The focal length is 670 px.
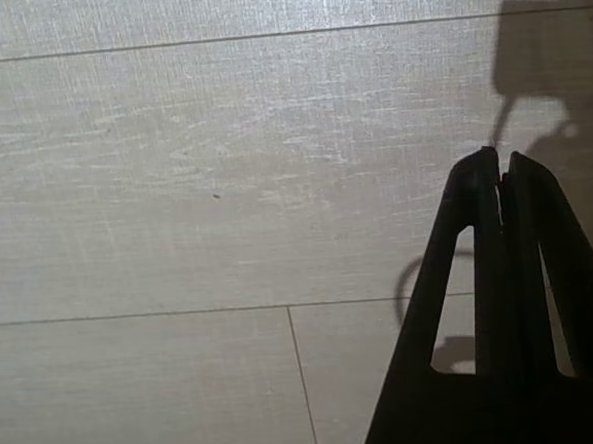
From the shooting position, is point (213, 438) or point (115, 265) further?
point (213, 438)

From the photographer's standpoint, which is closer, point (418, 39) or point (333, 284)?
point (418, 39)

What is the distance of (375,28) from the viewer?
411mm

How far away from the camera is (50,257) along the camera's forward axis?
53.5cm

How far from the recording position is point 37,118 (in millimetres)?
489

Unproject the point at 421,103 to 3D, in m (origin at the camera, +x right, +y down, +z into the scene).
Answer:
(0.081, -0.077, 0.424)

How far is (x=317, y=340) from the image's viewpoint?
517mm

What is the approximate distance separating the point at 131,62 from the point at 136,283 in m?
0.165

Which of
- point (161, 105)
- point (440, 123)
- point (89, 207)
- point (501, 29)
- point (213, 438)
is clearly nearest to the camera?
point (501, 29)

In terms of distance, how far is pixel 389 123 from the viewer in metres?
0.434

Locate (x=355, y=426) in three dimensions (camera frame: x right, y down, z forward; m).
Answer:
(0.049, 0.164, 0.545)

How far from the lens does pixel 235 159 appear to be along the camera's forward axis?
0.469 meters

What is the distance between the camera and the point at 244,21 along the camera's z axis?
0.427 metres

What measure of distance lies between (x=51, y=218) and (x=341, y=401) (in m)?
0.252

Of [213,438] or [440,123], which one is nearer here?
[440,123]

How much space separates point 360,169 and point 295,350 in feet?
0.521

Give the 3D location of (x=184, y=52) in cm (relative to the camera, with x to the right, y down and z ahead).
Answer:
(-6.8, -10.8, 44.5)

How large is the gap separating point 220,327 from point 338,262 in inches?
4.28

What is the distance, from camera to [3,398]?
606mm

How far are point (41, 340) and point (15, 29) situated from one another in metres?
0.240

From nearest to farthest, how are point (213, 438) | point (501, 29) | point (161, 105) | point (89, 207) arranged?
point (501, 29)
point (161, 105)
point (89, 207)
point (213, 438)

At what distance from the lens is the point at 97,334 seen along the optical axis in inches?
21.94

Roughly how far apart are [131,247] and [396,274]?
0.192 m
